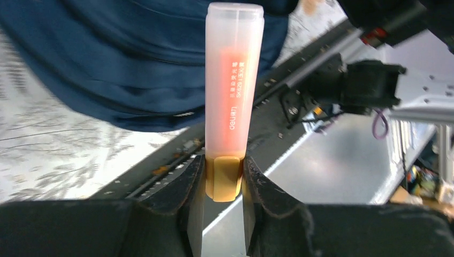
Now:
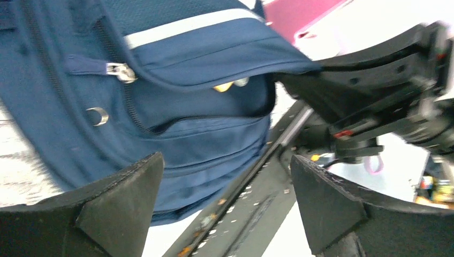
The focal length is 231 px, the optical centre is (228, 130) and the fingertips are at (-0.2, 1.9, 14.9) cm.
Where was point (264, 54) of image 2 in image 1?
out of view
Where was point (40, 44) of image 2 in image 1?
out of view
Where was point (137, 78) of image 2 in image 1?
out of view
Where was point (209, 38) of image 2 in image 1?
out of view
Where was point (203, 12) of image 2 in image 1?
out of view
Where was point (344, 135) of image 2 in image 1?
[375, 38]
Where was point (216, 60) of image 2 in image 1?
out of view
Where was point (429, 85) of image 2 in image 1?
out of view
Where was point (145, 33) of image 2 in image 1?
out of view
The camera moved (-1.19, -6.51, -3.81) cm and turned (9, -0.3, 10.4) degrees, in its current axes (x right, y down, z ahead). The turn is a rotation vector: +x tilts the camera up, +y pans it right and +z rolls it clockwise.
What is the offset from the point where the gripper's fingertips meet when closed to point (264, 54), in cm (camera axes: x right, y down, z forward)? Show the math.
Same point in image 1: out of view, so can't triangulate
Estimated depth ~ 17.8 cm
Right of the camera = (x - centre x) * depth / focal length = (264 - 228) * 17.8 / 231 = 2.8 cm
Down from the camera = (y - centre y) * depth / focal length = (54 - 130) * 17.8 / 231 = -5.9 cm
Offset = (right, down, depth) - fingertips = (2.8, -5.9, 17.8) - (-0.2, 1.9, 14.9) = (3.0, -7.8, 2.9) cm
Between the fingers? no
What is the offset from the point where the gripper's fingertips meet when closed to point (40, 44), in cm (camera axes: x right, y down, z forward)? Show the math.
Same point in image 1: out of view, so can't triangulate
Estimated depth ~ 16.9 cm
Right of the camera ~ -13.9 cm
Down from the camera ~ -6.4 cm
Offset = (right, down, depth) - fingertips = (-13.9, -6.4, 16.9) - (-0.2, 1.9, 14.9) = (-13.7, -8.3, 2.0) cm
Between the fingers? no
